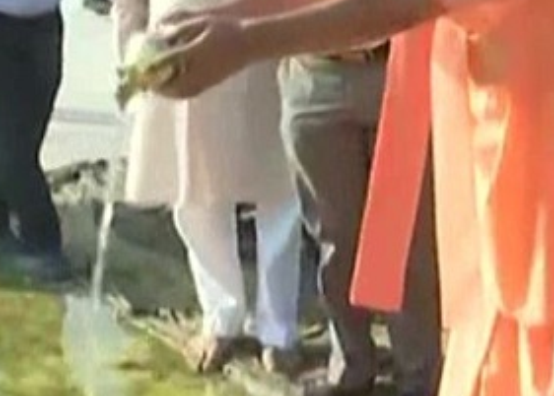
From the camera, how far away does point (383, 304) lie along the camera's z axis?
13.4 ft

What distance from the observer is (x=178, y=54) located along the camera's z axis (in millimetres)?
3125

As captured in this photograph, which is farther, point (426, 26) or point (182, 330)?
point (182, 330)

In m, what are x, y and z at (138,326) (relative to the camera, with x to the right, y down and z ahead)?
(-0.43, 0.40, 5.54)

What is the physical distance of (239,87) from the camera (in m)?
4.91

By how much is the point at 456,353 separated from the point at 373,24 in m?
1.06

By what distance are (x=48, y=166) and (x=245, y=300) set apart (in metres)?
2.61

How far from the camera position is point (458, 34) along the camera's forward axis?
12.1 ft

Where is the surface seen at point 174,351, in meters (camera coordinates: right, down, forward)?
(-0.31, 0.46, 5.31)

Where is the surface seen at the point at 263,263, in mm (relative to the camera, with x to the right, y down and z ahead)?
(-39, 187, 5045)

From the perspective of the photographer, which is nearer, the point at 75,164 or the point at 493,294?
the point at 493,294

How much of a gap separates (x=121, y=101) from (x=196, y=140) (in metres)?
1.48

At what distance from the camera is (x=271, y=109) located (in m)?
4.97

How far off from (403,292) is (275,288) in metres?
0.82

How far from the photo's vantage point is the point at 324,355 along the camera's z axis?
17.0 ft

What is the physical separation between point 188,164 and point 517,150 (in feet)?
4.95

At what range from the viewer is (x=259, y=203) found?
5.02 metres

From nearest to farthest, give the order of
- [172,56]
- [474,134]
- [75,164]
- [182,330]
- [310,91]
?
[172,56] < [474,134] < [310,91] < [182,330] < [75,164]

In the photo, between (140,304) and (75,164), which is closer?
(140,304)

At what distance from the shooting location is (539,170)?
3.62 metres

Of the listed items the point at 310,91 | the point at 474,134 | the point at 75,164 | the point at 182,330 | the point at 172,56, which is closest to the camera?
the point at 172,56

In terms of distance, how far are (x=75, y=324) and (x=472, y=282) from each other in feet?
6.83

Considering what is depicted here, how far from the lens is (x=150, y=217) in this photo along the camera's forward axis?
22.1 ft
